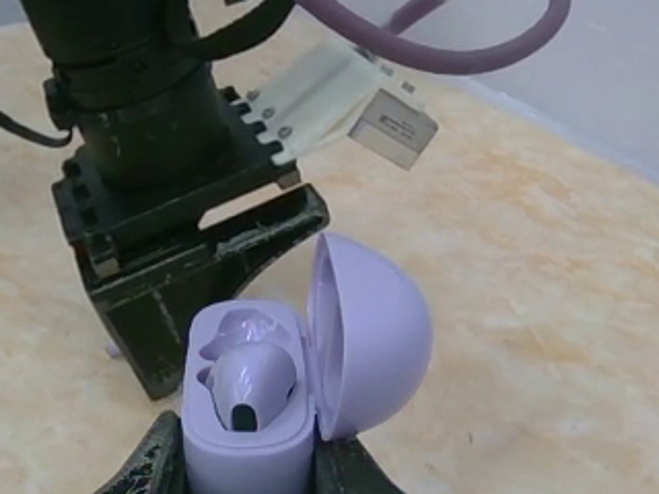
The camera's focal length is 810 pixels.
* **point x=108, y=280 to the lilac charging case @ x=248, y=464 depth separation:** 190 millimetres
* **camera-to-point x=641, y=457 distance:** 392 millimetres
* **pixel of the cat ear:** not visible
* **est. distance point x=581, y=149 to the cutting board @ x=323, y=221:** can't see any cutting board
